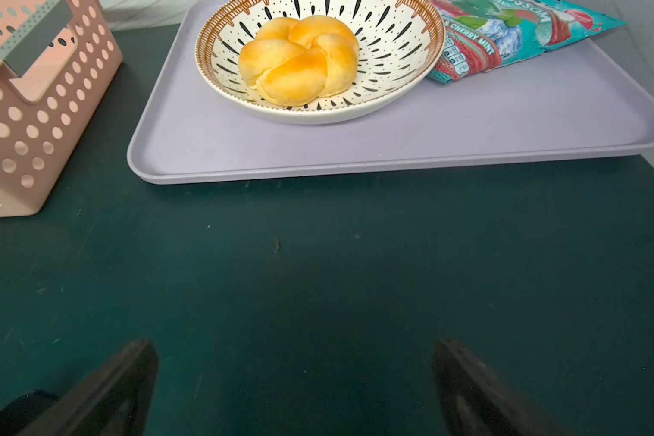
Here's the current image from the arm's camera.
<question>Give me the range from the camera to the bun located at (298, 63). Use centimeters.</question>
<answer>22.8</answer>
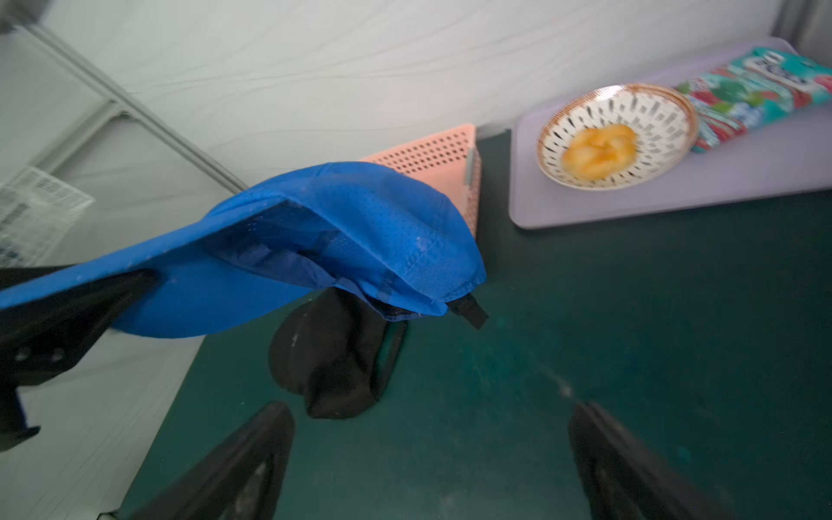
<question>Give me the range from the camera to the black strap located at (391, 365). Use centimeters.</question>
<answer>44.6</answer>
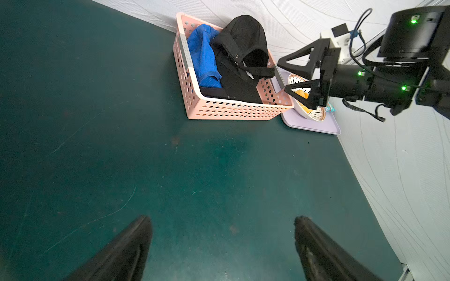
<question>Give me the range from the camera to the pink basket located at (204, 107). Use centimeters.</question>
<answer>29.6</answer>
